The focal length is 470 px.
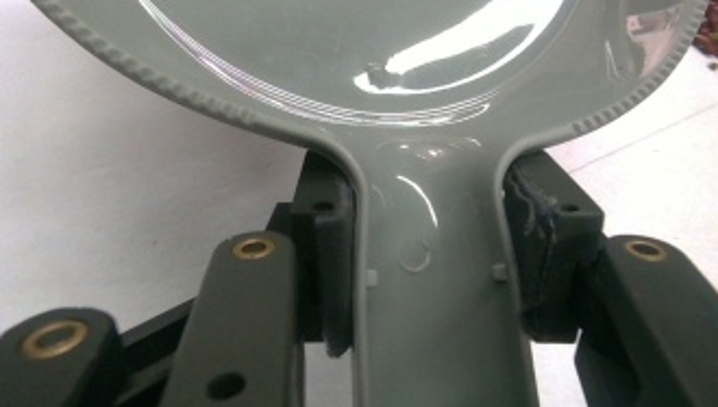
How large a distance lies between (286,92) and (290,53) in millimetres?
10

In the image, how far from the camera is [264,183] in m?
0.171

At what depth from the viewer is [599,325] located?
0.245ft

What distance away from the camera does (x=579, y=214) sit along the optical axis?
0.253 feet

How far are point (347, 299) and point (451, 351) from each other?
21 millimetres

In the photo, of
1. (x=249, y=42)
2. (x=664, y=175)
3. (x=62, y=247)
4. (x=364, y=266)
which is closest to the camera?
(x=364, y=266)

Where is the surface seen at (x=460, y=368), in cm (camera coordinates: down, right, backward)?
(3.0, 1.8, -8.2)

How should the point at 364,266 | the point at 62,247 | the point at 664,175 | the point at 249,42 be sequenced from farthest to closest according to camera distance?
the point at 664,175, the point at 62,247, the point at 249,42, the point at 364,266

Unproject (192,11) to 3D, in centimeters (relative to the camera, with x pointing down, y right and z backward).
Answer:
(-4.4, -3.8, -11.2)

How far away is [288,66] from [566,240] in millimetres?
76

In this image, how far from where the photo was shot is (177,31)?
11.0cm

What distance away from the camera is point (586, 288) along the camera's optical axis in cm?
7.9

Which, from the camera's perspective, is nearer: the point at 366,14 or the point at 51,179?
the point at 366,14

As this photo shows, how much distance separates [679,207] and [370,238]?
7.23 inches

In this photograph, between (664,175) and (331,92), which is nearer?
(331,92)

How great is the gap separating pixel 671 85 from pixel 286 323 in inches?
10.50

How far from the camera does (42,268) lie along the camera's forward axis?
14.3 centimetres

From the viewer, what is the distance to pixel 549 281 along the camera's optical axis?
0.265ft

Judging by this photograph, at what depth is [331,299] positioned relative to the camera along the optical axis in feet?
0.275

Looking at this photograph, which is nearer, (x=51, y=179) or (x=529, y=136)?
(x=529, y=136)

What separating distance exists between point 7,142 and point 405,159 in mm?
134

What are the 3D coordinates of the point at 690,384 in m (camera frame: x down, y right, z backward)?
(0.021, 0.038, -0.050)

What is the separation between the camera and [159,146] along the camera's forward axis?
6.65 inches
